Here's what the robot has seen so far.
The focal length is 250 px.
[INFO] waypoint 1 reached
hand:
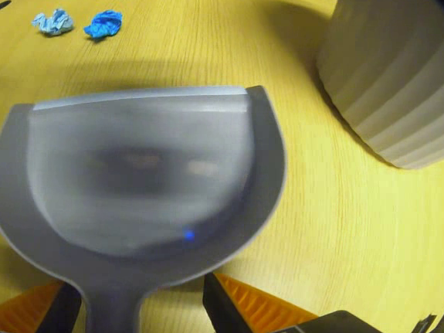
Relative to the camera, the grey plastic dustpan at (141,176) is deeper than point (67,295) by 6.6 centimetres.
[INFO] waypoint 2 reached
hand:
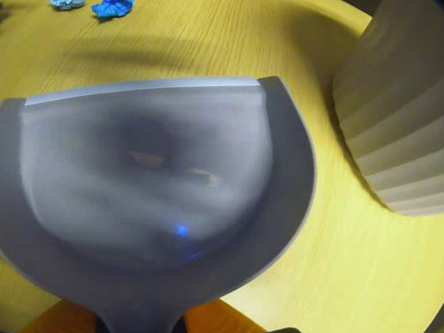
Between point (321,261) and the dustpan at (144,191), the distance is 14.3 centimetres.
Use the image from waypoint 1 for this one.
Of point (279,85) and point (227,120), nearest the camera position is point (227,120).
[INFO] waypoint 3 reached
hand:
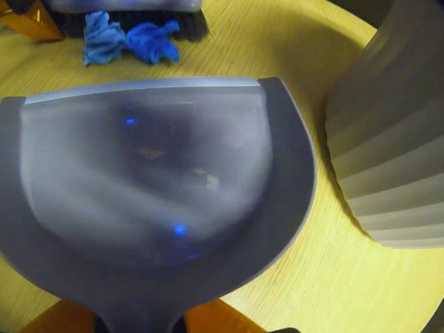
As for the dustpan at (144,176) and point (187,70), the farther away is point (187,70).
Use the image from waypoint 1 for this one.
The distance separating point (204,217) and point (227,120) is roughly 8.1 centimetres.
